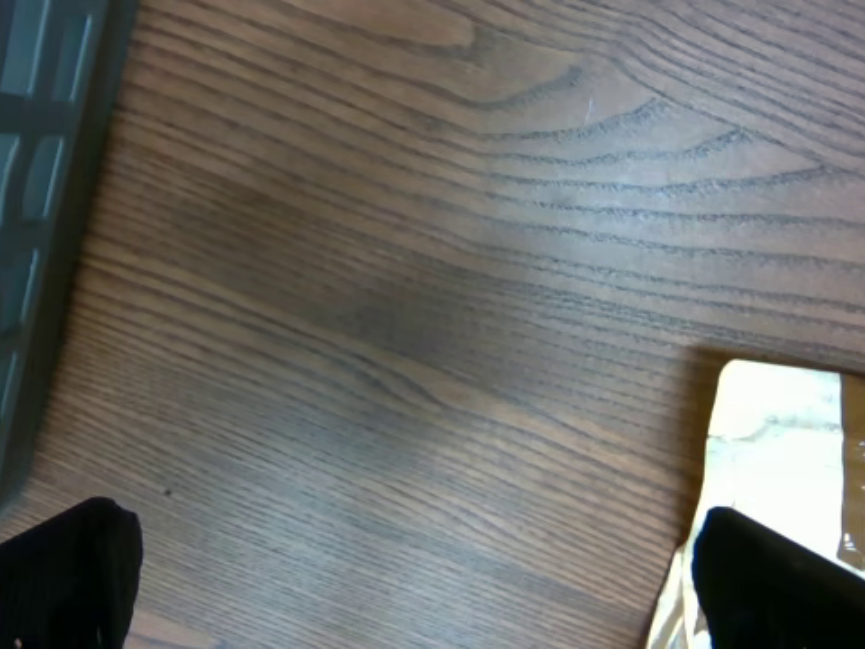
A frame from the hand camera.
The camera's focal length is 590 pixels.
Query: Should the operator aim the camera further right or left to frame the snack bag near (847,457) in the middle?
Result: right
Query: In a horizontally flipped, selfie-style version of this photo, is the snack bag near (847,457) on the right or left?
Result: left
